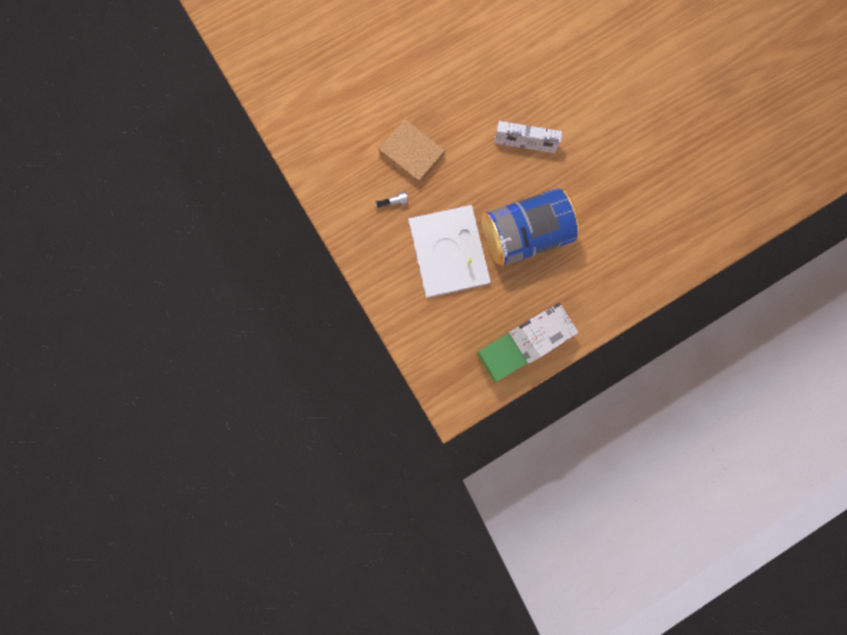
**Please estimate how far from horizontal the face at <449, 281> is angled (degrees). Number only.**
1

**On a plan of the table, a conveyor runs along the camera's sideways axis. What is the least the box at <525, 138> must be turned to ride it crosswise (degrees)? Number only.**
82

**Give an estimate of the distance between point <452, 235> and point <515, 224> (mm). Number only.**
99

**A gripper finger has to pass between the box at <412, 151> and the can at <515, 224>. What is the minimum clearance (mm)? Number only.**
100

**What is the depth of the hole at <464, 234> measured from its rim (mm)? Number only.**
7

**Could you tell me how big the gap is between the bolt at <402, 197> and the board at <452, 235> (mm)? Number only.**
20

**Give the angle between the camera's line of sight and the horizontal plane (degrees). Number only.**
83

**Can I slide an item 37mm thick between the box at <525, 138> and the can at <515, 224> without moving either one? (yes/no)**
Yes.

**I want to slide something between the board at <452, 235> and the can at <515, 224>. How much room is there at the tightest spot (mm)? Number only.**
7

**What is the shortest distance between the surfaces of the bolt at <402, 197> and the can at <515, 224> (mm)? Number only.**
104

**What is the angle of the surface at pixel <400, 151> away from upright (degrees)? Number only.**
90

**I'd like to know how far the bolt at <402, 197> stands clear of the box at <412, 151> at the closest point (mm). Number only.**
21

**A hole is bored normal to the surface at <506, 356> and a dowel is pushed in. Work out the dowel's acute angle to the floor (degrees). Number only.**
90

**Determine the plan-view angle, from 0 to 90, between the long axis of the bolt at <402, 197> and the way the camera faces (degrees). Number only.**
74

